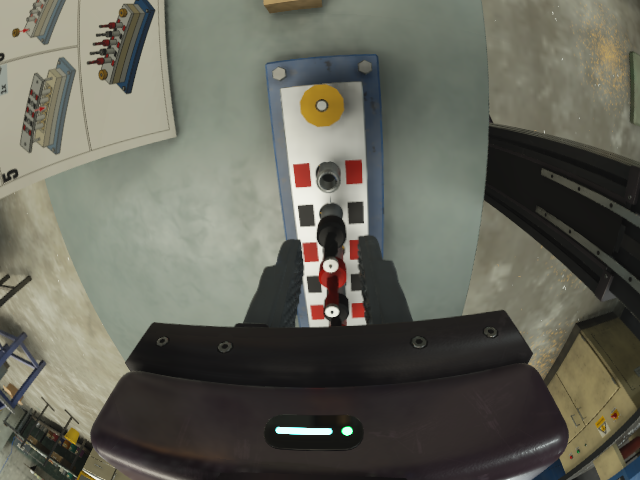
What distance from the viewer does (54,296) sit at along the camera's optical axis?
1.543 meters

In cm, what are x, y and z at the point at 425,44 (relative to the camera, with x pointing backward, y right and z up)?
(-21.8, 10.1, 18.6)

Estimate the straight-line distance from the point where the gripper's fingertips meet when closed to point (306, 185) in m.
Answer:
0.070

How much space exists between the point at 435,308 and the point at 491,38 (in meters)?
1.131

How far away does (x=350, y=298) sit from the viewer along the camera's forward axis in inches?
10.05

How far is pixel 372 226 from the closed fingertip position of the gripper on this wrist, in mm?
129

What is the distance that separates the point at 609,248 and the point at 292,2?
41.6 cm

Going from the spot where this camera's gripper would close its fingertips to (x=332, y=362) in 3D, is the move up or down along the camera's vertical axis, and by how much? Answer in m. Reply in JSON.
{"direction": "down", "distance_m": 0.022}

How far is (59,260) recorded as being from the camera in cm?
138.1

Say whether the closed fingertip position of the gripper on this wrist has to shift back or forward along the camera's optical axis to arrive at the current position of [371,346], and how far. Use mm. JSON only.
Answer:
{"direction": "back", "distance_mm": 96}

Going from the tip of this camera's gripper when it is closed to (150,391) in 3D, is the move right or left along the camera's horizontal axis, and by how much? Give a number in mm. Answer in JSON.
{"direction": "left", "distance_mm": 47}

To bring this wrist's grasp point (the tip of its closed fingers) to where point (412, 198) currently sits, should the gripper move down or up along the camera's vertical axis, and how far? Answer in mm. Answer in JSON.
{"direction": "up", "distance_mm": 50}

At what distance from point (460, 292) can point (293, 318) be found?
29.2 centimetres

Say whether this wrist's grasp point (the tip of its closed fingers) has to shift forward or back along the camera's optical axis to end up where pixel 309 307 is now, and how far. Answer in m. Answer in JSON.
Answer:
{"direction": "forward", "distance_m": 0.098}

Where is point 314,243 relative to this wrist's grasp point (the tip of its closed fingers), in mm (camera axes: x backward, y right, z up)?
(-69, -10, 4)

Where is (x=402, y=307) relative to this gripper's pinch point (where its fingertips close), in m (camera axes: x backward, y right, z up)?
(0.065, 0.024, -0.017)

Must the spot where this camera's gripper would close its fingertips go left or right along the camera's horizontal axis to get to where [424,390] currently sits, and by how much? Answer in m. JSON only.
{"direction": "right", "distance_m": 0.016}

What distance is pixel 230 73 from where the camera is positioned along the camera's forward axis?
0.786 ft

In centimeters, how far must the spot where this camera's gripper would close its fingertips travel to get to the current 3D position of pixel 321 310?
11.5

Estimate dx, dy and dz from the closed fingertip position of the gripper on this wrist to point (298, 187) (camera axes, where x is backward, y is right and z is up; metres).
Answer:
(-0.049, -0.022, 0.047)
